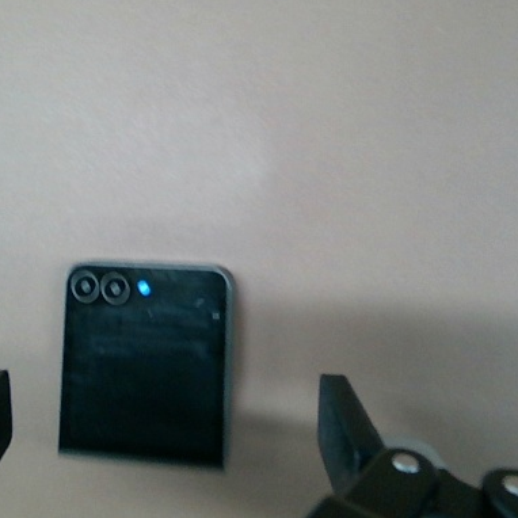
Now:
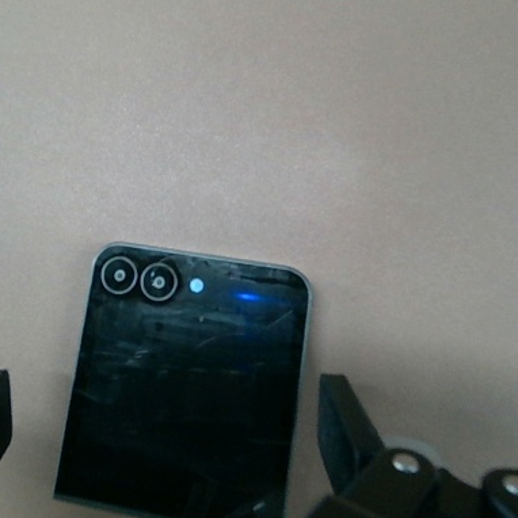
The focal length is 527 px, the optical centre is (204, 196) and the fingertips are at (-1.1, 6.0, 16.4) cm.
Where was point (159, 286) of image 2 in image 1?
[117, 293]
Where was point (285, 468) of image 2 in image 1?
[221, 414]
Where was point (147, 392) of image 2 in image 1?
[117, 372]
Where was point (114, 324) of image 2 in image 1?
[86, 324]
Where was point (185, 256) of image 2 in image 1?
[133, 268]
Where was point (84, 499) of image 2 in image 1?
[78, 450]
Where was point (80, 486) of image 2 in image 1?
[74, 441]
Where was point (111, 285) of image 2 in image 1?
[81, 296]
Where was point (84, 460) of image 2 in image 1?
[78, 425]
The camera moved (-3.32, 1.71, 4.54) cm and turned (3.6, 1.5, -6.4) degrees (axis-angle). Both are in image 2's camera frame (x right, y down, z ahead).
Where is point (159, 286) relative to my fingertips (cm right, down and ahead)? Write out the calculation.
Match in image 1: (117, 293)
Lens distortion: small
With the camera's turn undone = (117, 293) rotated by (-3.6, -1.5, 6.4) degrees = (89, 317)
Disparity in x = 89 - 159 = -70 px
Pixels from centre = 89 - 204 = -115 px
Depth = (focal length · move right - pixels from centre · move ahead) / disparity = (527 · (-3.32) - (-115) · 4.54) / (-70) = (-1749.64 - (-522.1)) / (-70) = -1227.54 / (-70) = 17.5 cm
Right of the camera = (x - centre x) · depth / focal length = (159 - 204) · 17.5 / 527 = -1.5 cm
Down from the camera = (y - centre y) · depth / focal length = (286 - 196) · 17.5 / 527 = 3.0 cm
From the fingertips = (right, down, depth) - fingertips = (-1.5, 3.0, 17.5) - (-1.1, 6.0, 16.4) = (-0.4, -3.0, 1.1) cm
Is that point where the fingertips would close? no
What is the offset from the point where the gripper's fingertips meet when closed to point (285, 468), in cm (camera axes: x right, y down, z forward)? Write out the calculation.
Match in image 1: (221, 414)
Lens distortion: small
With the camera's turn undone = (221, 414) rotated by (-3.6, -1.5, 6.4) degrees = (181, 454)
Disparity in x = 181 - 285 = -104 px
Pixels from centre = 181 - 204 = -23 px
Depth = (focal length · move right - pixels from centre · move ahead) / disparity = (527 · (-3.32) - (-23) · 4.54) / (-104) = (-1749.64 - (-104.42)) / (-104) = -1645.22 / (-104) = 15.8 cm
Right of the camera = (x - centre x) · depth / focal length = (285 - 204) · 15.8 / 527 = 2.4 cm
Down from the camera = (y - centre y) · depth / focal length = (468 - 196) · 15.8 / 527 = 8.2 cm
From the fingertips = (right, down, depth) - fingertips = (2.4, 8.2, 15.8) - (-1.1, 6.0, 16.4) = (3.5, 2.2, -0.6) cm
Is that point where the fingertips would close? no
